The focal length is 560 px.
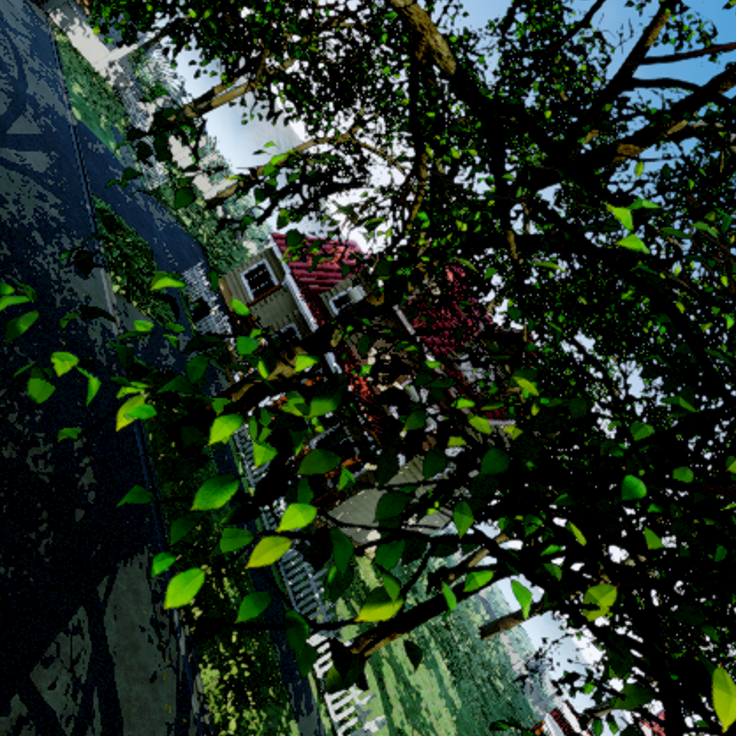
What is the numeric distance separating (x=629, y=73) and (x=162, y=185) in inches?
811

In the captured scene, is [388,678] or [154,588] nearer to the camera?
[154,588]

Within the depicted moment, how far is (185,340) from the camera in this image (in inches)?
687

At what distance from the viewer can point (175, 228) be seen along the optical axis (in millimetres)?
24110

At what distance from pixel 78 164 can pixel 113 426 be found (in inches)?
429

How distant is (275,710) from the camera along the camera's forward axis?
36.2 ft

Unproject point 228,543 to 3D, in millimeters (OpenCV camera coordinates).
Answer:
(-460, 557, 1925)

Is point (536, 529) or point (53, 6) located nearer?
point (536, 529)

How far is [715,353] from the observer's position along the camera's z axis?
2487 mm

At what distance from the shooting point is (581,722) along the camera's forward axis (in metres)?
6.25

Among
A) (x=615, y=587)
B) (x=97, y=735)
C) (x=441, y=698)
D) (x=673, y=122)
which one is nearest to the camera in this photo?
(x=615, y=587)

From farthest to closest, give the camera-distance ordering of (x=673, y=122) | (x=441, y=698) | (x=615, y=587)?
(x=441, y=698) > (x=673, y=122) > (x=615, y=587)

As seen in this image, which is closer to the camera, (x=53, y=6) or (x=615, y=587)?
(x=615, y=587)

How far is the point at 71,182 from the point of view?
15.9 metres

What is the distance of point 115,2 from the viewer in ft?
28.0

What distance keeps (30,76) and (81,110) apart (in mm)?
3599

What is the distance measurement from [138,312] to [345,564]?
14.9 m

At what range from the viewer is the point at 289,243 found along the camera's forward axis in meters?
3.37

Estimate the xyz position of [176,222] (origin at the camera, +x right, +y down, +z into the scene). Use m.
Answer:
(-8.69, -6.73, 24.97)

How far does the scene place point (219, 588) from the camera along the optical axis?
11.4m

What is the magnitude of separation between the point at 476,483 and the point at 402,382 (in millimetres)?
17341

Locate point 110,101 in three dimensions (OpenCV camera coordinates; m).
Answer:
(-12.66, -13.18, 26.24)

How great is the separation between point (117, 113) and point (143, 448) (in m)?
21.5
